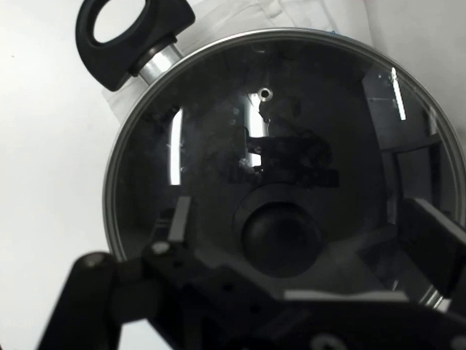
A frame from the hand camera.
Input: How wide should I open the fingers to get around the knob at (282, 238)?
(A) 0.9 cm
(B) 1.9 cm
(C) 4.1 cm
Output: (C) 4.1 cm
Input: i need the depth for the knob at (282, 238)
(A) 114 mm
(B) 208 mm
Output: (B) 208 mm
